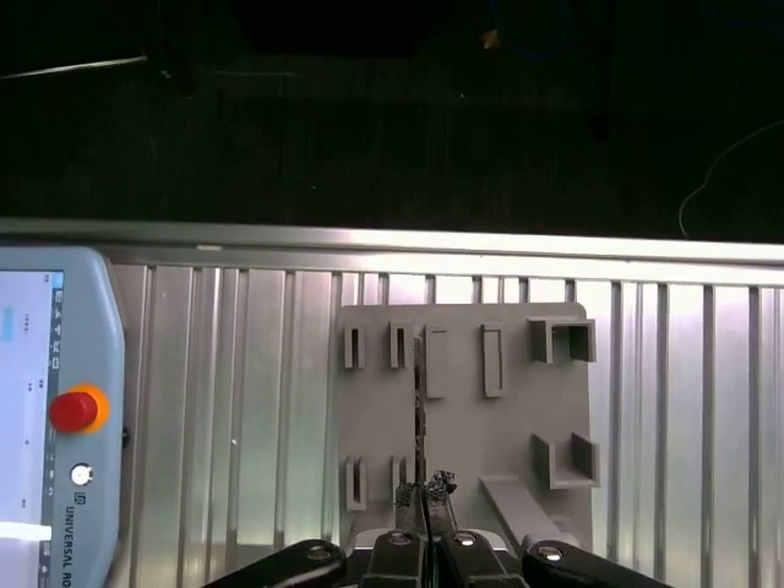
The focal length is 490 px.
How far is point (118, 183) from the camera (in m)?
1.230
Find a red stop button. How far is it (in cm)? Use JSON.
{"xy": [71, 410], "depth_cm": 34.4}
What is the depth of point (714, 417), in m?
0.406
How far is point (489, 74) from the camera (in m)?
1.242
